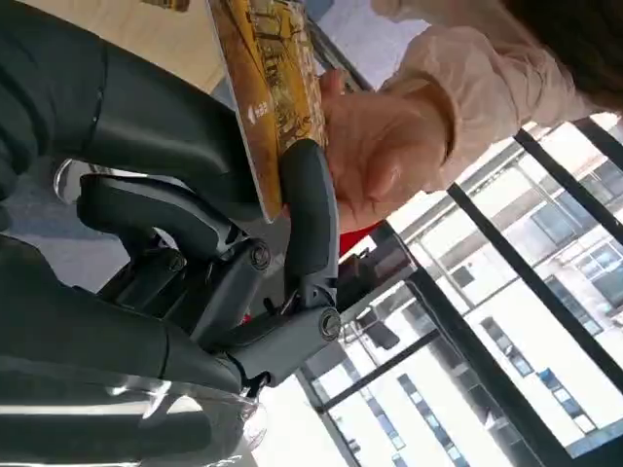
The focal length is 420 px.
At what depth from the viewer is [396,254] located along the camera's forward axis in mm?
919

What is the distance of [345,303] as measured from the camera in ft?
2.765

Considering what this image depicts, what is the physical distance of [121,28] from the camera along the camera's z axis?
43.2cm

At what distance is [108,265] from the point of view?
6.324ft

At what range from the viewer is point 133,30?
44.1 centimetres
